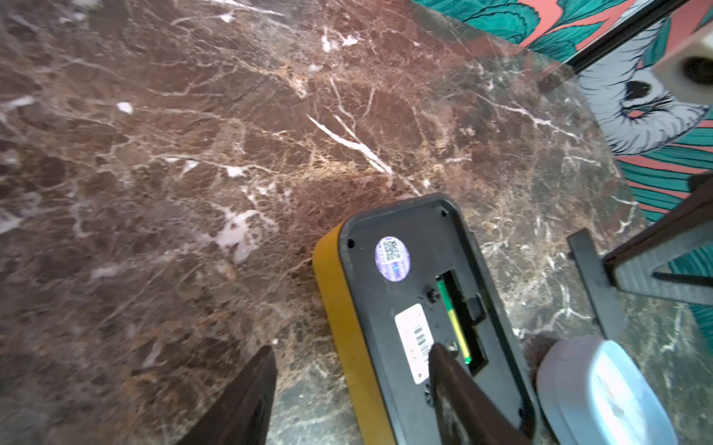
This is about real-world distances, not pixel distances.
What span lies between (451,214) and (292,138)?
12.0 centimetres

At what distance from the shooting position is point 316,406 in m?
0.13

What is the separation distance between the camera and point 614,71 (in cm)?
54.9

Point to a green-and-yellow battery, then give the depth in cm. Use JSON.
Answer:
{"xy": [453, 319], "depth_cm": 14.8}

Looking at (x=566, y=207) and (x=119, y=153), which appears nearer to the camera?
(x=119, y=153)

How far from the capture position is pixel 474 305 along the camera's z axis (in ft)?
0.51

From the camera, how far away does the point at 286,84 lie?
0.19 m

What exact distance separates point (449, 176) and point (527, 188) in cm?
13.7

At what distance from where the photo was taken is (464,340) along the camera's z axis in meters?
0.15

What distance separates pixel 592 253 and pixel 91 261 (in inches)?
9.82

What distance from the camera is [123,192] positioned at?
122 mm

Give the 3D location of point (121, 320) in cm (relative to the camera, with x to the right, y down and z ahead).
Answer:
(-10.0, 4.3, 10.9)

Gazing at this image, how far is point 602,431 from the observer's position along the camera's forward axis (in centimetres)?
17.3

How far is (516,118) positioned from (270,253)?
0.38 metres

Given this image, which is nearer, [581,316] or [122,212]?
[122,212]

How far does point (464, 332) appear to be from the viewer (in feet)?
0.49

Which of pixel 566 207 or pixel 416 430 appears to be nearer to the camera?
pixel 416 430

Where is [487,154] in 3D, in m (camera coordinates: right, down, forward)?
(0.158, -0.066, 0.286)
